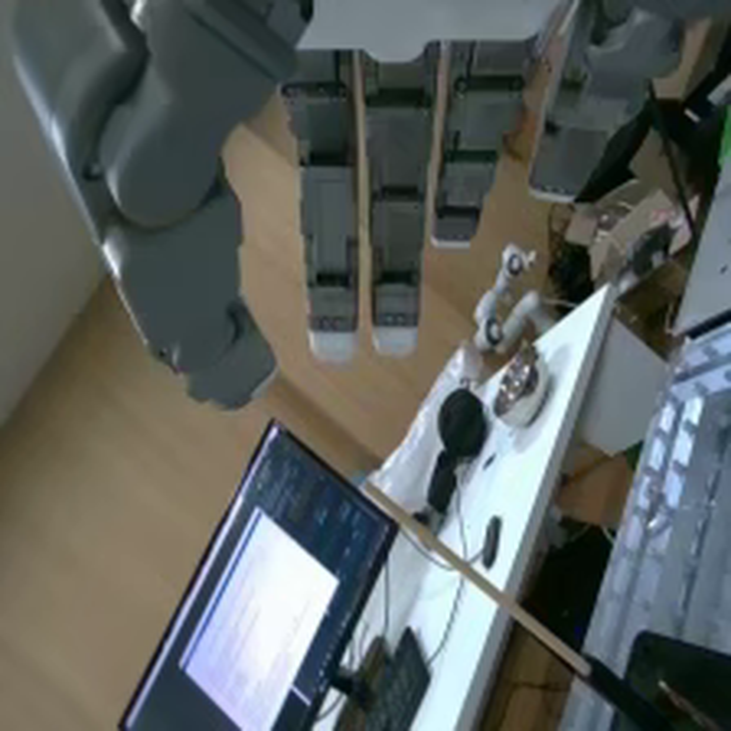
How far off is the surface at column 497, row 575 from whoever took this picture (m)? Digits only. 0.62
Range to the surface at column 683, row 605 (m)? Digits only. 0.26
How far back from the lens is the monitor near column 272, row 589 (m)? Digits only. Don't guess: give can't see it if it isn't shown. 0.91
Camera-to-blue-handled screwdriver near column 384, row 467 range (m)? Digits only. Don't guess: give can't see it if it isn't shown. can't see it
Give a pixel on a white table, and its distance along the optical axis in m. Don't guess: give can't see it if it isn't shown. column 556, row 406, 0.70 m
